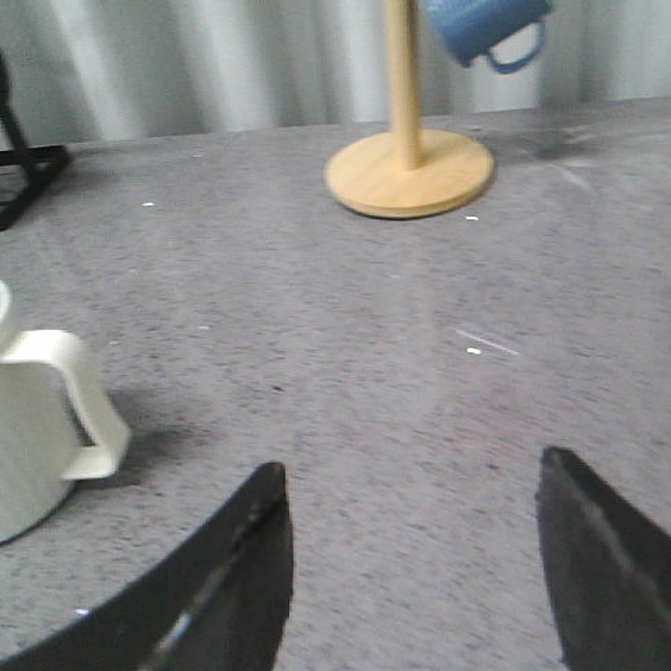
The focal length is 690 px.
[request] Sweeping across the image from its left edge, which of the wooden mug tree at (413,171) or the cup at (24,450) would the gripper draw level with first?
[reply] the cup
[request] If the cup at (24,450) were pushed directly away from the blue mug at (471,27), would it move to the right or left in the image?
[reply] left
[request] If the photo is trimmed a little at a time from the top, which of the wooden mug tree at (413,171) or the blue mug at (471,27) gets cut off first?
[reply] the blue mug
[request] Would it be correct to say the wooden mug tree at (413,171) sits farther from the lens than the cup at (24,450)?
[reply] yes
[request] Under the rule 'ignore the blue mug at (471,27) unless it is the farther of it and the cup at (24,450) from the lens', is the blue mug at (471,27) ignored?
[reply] no
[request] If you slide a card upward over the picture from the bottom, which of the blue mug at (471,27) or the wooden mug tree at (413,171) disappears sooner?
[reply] the wooden mug tree
